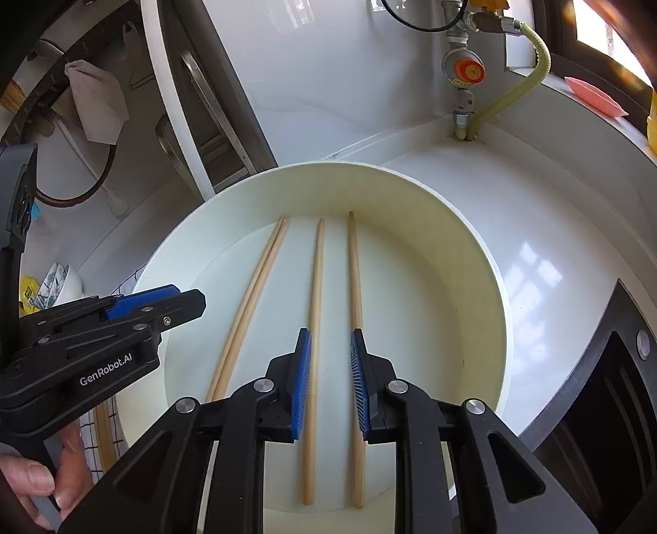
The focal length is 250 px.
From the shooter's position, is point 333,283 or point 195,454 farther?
point 333,283

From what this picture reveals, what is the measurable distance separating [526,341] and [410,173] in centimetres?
23.5

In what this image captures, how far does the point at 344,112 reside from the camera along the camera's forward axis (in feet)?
0.796

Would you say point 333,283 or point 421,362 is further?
point 333,283

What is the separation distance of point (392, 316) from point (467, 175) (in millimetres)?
226

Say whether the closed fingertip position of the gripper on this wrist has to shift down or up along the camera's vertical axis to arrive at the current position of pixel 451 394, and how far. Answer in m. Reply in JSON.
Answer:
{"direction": "down", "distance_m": 0.037}

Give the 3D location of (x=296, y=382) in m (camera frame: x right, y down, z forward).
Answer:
(-0.012, 0.035, 0.081)

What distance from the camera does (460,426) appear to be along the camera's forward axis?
0.062 m

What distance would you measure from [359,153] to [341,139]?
1.11 inches

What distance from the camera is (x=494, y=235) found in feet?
0.708

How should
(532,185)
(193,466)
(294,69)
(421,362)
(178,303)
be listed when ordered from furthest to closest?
(532,185)
(294,69)
(421,362)
(178,303)
(193,466)

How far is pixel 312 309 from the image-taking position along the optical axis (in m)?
0.191

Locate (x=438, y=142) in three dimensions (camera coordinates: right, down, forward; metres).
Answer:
(0.164, -0.206, 0.313)

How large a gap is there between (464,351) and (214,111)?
31.0 cm

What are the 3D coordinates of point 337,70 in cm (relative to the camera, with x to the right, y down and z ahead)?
(0.8, -22.2, 19.9)

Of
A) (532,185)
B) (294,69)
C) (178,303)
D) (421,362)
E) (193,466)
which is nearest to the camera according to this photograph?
(193,466)

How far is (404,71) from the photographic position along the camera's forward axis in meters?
0.225

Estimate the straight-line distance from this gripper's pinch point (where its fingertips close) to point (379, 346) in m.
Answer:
0.050

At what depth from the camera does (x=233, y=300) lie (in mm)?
216

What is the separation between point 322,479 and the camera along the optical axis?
0.124 meters

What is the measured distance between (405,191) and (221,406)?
0.175m

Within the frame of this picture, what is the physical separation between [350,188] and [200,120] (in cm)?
36.3

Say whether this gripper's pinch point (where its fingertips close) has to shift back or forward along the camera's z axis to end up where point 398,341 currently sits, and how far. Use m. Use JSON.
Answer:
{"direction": "forward", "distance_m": 0.035}

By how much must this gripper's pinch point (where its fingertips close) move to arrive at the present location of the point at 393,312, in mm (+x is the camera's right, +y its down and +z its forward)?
(44, -13, 47)

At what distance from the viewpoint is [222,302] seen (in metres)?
0.219

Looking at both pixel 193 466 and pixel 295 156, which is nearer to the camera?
pixel 193 466

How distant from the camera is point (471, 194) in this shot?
0.250 meters
